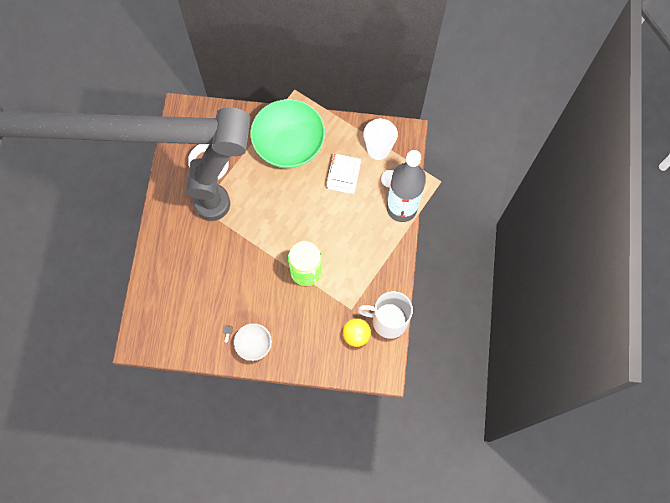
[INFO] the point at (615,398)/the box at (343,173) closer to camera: the box at (343,173)
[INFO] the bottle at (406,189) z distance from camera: 1.8 meters
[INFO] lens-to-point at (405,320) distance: 1.9 meters
